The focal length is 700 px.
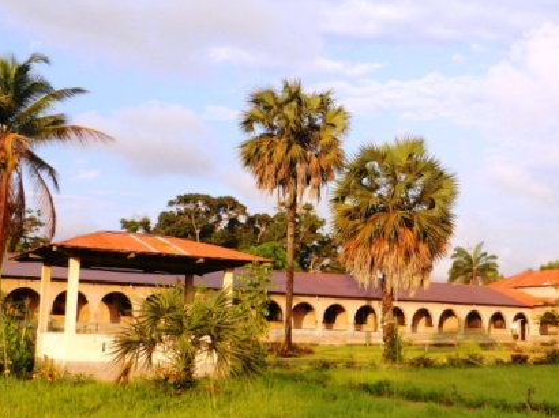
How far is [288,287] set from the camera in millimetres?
29036

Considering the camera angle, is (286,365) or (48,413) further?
(286,365)

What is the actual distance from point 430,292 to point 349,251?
60.5 ft

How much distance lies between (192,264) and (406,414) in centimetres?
933

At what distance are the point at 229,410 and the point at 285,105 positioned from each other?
66.2ft

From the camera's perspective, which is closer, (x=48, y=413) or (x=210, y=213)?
(x=48, y=413)

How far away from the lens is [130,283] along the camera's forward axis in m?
35.8

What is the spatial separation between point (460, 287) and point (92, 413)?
39566mm

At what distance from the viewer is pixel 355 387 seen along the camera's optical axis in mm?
16298

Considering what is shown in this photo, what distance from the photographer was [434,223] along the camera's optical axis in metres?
27.3

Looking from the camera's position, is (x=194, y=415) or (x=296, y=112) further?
(x=296, y=112)

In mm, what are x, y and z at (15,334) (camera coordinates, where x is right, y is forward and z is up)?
(-6498, 18230, -3144)

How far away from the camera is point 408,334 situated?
43230mm

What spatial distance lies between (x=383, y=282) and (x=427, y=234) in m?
2.62

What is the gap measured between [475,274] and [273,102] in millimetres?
45522

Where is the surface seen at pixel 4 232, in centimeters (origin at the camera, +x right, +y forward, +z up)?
(-879, 2384, -78)

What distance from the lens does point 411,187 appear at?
91.2ft

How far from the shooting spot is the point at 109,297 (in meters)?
40.5

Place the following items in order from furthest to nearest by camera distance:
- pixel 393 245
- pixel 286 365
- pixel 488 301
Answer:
pixel 488 301, pixel 393 245, pixel 286 365

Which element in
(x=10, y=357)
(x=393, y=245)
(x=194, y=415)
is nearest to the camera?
(x=194, y=415)

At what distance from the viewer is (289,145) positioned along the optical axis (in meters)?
29.9

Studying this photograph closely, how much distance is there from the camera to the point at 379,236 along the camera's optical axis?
2734 cm

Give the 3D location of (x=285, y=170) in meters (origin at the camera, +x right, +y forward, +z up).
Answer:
(0.31, 29.89, 1.60)
